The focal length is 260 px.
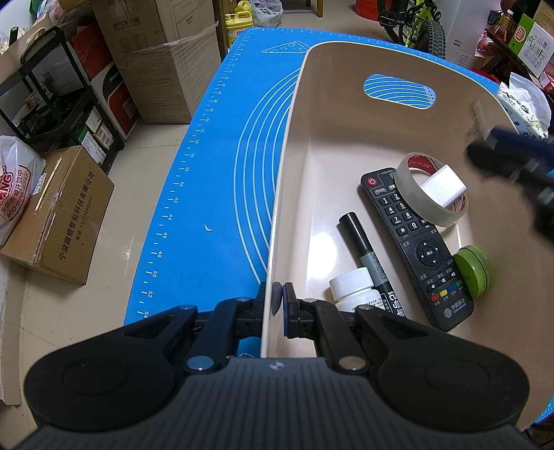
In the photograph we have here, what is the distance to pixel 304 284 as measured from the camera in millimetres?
212

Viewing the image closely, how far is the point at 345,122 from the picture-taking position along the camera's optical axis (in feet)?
0.85

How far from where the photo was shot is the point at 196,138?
0.29 metres

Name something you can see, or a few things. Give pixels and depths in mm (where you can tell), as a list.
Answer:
- beige plastic bin [346, 145]: 274 mm
- green round tin [473, 272]: 168 mm
- clear tape roll [412, 194]
- black remote control [416, 249]: 202 mm
- blue silicone mat [215, 194]: 254 mm

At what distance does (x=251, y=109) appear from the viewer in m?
0.31

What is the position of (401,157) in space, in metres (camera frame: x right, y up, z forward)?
(0.142, 0.078, 0.267)

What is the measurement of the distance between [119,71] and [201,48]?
32.1 centimetres

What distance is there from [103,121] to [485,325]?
1133 millimetres

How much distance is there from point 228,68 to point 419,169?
12.60 inches

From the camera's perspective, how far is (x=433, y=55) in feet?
1.43

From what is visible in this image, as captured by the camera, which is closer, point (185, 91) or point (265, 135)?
point (265, 135)

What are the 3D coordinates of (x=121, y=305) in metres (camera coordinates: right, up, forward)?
(-0.457, -0.234, 0.631)

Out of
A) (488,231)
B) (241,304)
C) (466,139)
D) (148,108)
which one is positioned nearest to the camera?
(241,304)

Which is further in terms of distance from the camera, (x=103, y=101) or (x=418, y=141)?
(x=103, y=101)

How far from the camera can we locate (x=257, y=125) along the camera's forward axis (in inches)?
11.58

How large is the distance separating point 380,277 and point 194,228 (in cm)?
17.3

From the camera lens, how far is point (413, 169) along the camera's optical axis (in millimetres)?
240

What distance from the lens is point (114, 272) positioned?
0.67 m
